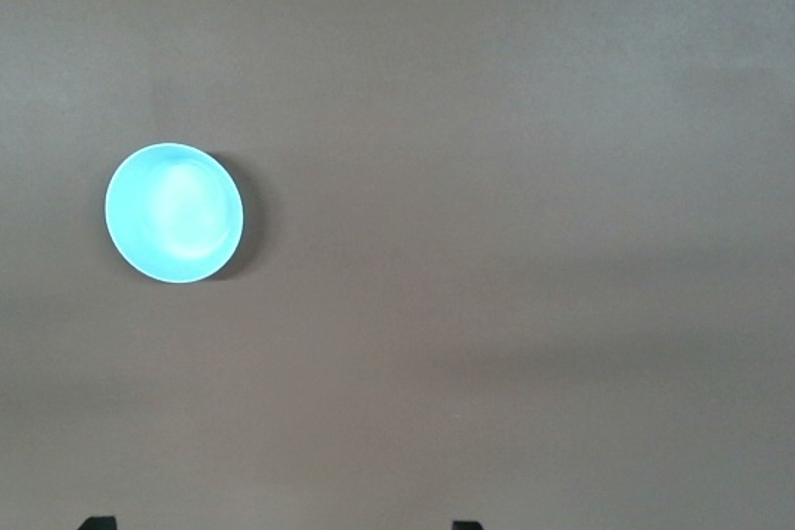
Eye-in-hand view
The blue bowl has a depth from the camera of 20.8 inches.
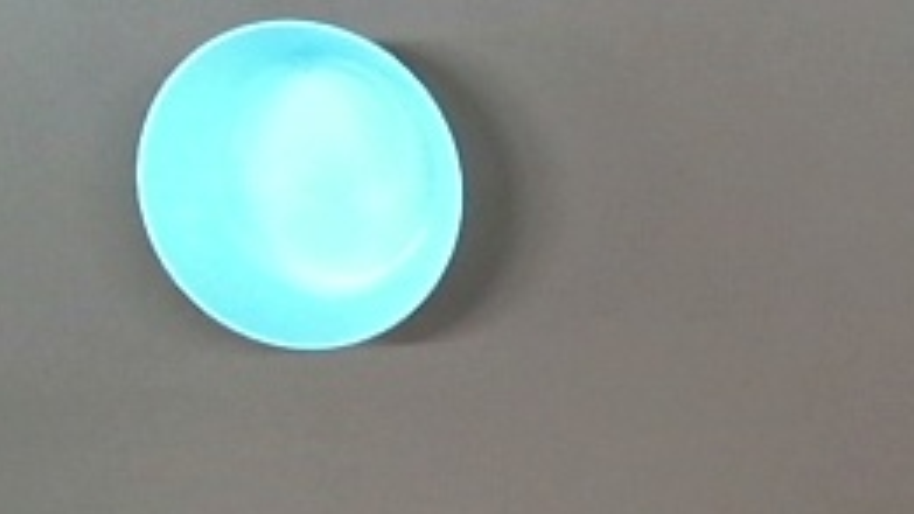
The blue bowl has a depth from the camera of 20.9 inches.
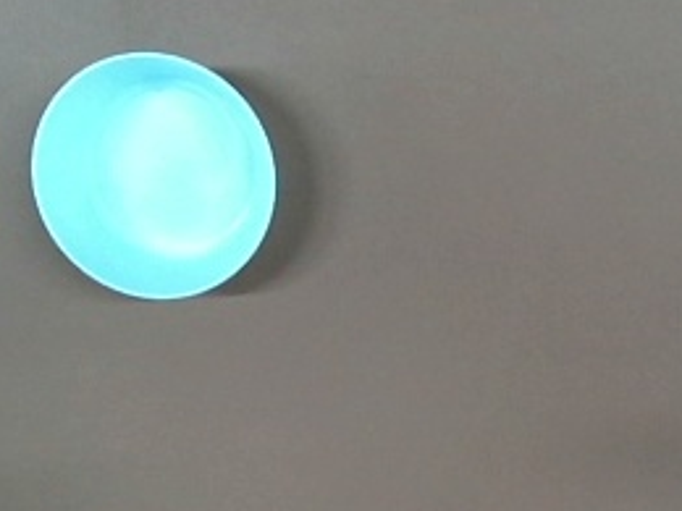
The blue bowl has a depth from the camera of 20.9 inches.
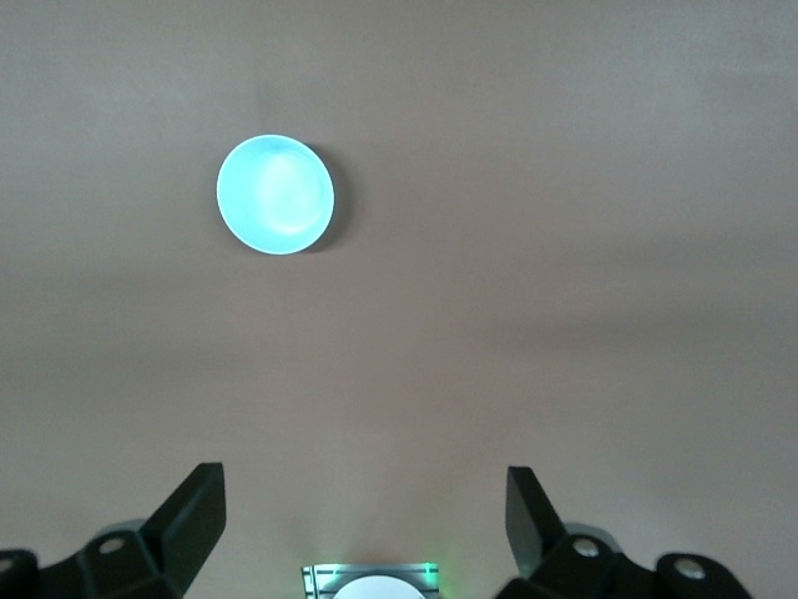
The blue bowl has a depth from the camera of 20.7 inches.
